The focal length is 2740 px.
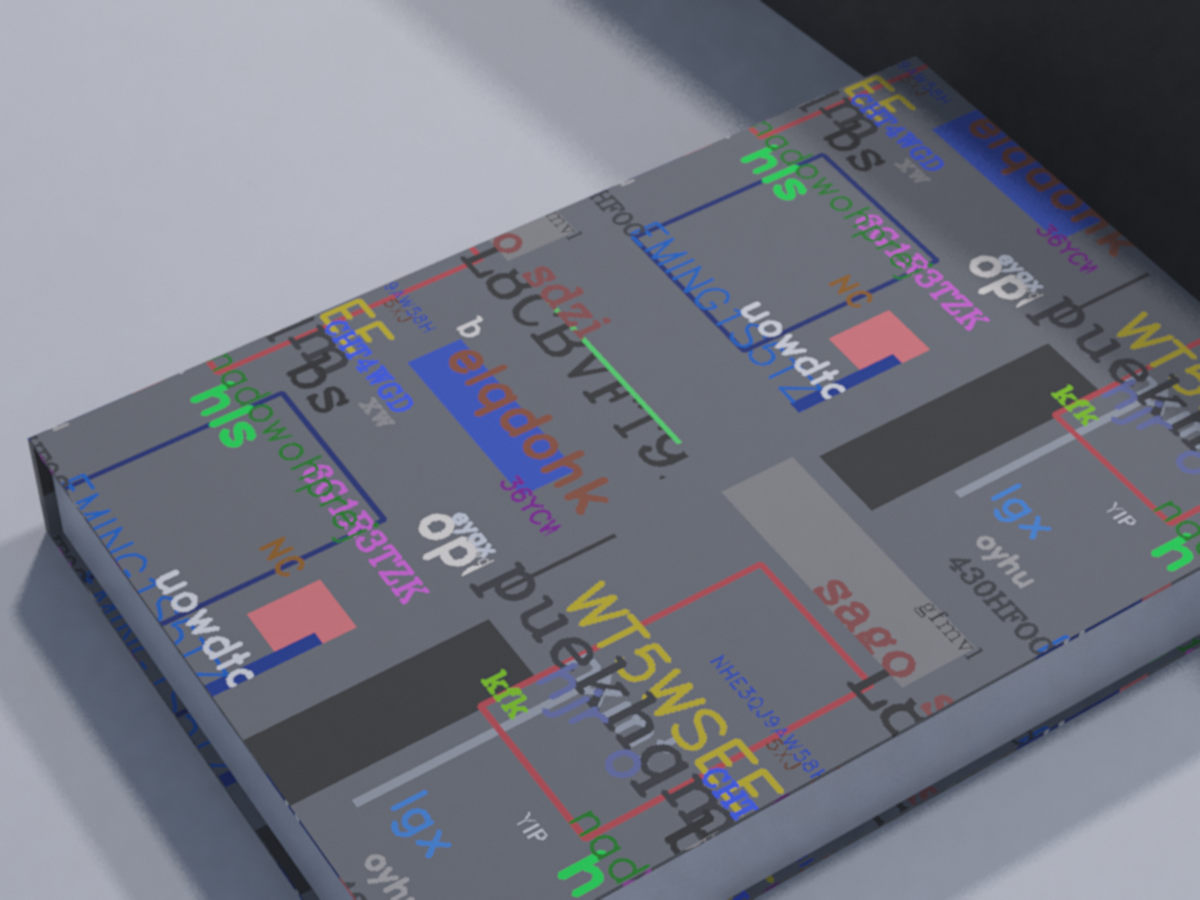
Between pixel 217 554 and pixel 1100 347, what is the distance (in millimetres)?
143

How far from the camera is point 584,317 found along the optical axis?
43.6 cm

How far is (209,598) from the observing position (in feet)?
1.297

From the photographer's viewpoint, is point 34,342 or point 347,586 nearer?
point 347,586

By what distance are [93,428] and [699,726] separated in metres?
0.107

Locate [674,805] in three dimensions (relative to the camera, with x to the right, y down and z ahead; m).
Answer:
(0.010, 0.048, 0.372)

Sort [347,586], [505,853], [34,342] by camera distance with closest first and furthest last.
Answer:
[505,853] → [347,586] → [34,342]

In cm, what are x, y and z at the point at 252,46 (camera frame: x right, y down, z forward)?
(-6.6, -7.6, 51.7)

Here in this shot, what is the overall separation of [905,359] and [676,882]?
0.327 ft

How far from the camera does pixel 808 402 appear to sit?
0.424 metres

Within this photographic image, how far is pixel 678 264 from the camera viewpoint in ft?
1.459

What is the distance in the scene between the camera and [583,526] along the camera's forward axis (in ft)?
1.331

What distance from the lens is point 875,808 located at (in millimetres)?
395

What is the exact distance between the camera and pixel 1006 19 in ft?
1.550

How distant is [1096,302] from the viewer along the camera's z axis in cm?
44.0

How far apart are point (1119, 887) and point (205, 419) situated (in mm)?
153

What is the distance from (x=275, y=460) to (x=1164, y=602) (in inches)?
5.31

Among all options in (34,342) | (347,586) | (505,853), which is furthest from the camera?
(34,342)

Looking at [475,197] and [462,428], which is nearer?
[462,428]

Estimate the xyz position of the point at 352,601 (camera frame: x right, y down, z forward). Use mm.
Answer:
(-36, 22, 395)

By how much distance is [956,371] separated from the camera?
42.9cm

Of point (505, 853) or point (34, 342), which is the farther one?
point (34, 342)

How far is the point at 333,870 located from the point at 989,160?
176mm
